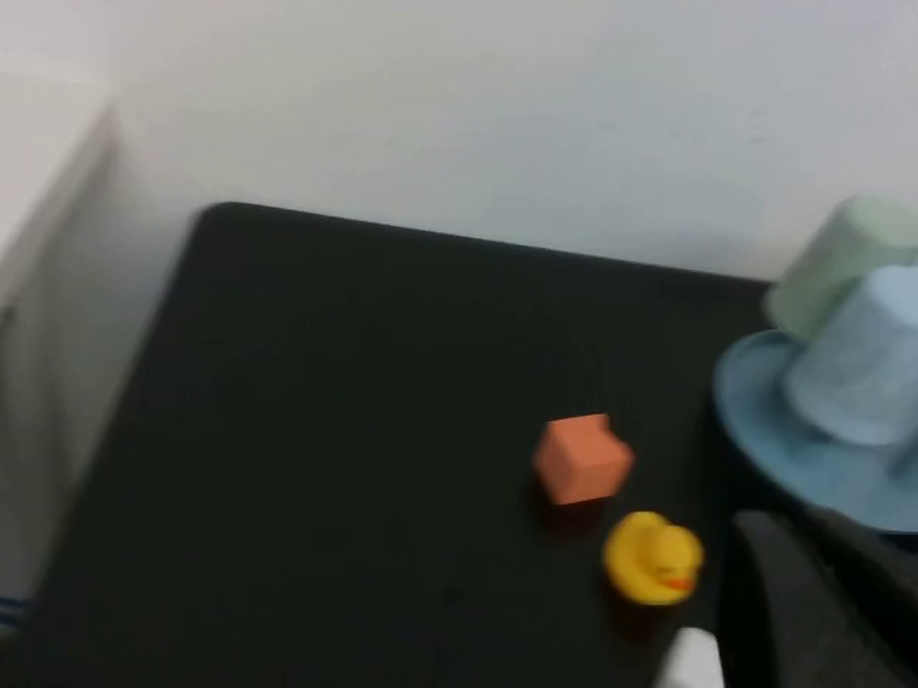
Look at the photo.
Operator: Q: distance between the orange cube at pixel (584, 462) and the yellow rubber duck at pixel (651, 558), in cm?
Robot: approx. 6.9 cm
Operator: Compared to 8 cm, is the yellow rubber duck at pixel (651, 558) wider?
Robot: no
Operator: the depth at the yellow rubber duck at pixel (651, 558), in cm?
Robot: approx. 50.4 cm
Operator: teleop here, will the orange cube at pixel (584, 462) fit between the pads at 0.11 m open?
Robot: yes
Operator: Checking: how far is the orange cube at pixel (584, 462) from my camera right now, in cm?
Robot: approx. 53.7 cm
